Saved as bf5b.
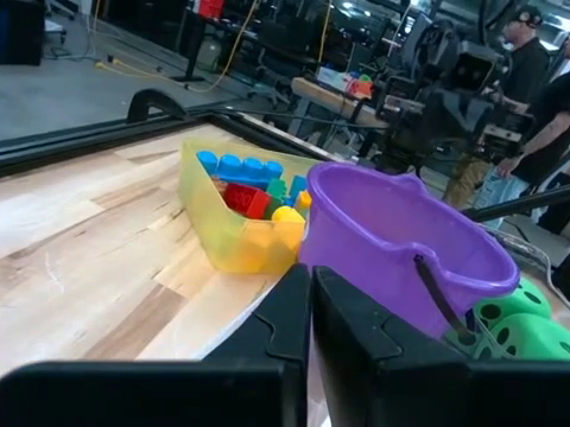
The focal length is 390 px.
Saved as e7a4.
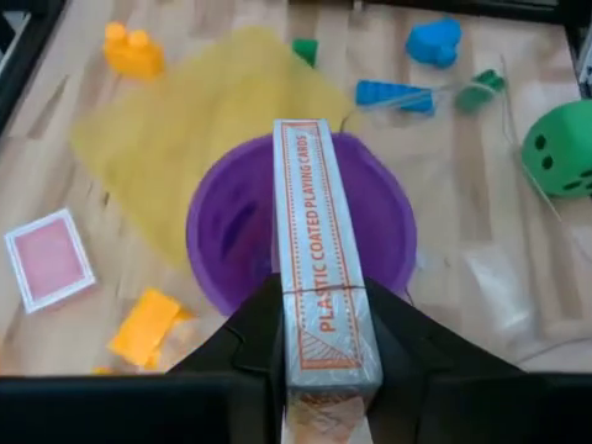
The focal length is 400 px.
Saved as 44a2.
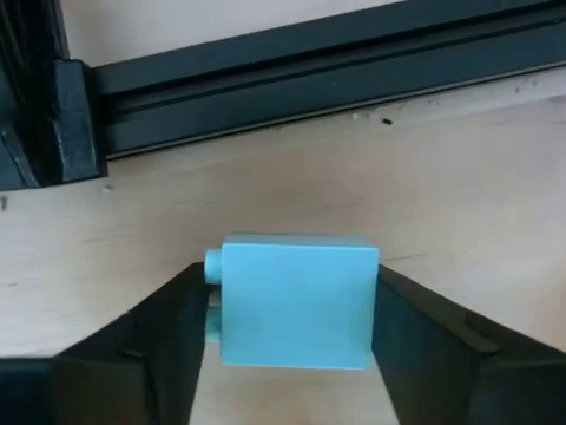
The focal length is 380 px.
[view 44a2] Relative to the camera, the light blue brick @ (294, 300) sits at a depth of 0.1m.
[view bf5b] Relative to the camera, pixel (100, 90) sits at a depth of 3.4m.
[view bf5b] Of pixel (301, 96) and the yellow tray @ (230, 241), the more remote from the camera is pixel (301, 96).
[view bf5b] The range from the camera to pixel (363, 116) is 1.9m.
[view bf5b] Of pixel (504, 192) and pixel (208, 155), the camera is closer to pixel (208, 155).
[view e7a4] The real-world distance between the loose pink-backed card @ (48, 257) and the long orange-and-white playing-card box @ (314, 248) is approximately 0.4m.
